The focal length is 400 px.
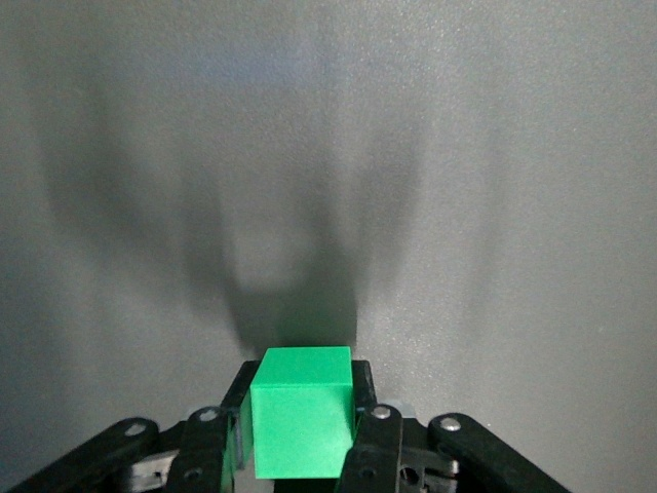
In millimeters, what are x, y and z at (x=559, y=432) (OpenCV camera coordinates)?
(112, 89, 193)

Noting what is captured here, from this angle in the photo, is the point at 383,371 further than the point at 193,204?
Yes

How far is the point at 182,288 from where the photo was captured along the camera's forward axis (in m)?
0.17

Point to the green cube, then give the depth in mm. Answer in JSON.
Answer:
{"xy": [303, 426], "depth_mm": 129}

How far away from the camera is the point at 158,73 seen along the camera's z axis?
0.14 meters

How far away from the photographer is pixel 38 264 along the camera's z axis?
16.2 cm

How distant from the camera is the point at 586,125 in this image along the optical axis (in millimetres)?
150

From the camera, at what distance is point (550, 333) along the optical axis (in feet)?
0.58

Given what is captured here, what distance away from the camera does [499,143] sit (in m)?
0.15

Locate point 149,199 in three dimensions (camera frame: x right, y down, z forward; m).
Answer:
(-0.071, -0.020, 0.155)

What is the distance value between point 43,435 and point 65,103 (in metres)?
0.15

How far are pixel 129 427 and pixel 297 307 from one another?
78mm

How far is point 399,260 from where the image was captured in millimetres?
165

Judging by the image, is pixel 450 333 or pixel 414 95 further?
pixel 450 333

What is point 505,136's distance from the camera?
0.15 m

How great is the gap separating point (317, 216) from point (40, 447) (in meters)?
0.17

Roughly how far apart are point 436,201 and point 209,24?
105 millimetres
